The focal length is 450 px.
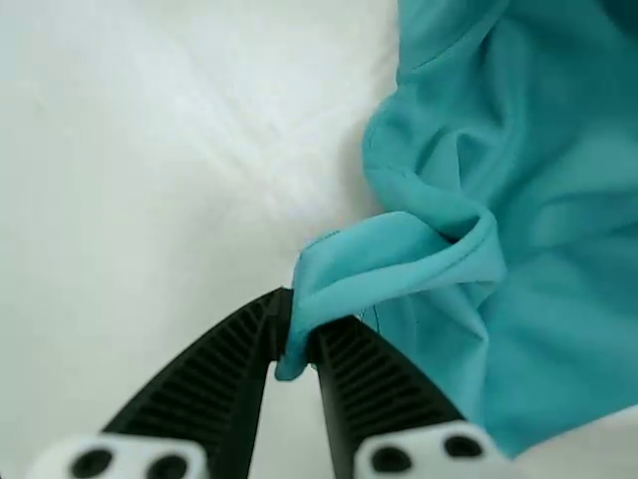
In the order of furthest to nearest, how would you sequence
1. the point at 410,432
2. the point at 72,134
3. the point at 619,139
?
the point at 72,134 > the point at 619,139 > the point at 410,432

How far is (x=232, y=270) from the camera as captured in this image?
0.848 ft

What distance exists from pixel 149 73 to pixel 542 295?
9.37 inches

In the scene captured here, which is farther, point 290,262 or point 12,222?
point 12,222

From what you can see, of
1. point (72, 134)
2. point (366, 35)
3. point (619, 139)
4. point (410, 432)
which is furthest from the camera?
point (72, 134)

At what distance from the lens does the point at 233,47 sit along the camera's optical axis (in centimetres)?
23.5

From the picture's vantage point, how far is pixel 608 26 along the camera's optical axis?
0.162 metres

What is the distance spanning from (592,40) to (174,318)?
0.257 metres

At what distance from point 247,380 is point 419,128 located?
0.447ft

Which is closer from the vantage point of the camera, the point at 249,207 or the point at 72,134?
the point at 249,207

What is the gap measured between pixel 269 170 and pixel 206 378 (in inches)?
6.18

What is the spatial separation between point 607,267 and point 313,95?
14.7 cm

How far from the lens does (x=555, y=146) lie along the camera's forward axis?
0.177 meters

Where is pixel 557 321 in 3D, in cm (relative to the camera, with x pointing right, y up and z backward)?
(9.7, -3.3, -18.3)

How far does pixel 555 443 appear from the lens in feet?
0.635

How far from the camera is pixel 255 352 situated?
10.6cm

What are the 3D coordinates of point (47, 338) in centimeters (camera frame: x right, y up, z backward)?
(-20.9, -7.6, -34.8)

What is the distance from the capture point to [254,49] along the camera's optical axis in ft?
0.755

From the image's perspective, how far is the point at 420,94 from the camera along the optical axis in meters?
0.189

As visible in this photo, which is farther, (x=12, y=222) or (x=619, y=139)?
(x=12, y=222)

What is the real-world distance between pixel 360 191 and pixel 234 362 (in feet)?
0.433

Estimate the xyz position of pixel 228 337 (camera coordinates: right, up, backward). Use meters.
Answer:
(-0.022, -0.024, -0.109)

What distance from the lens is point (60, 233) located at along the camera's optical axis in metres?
0.321
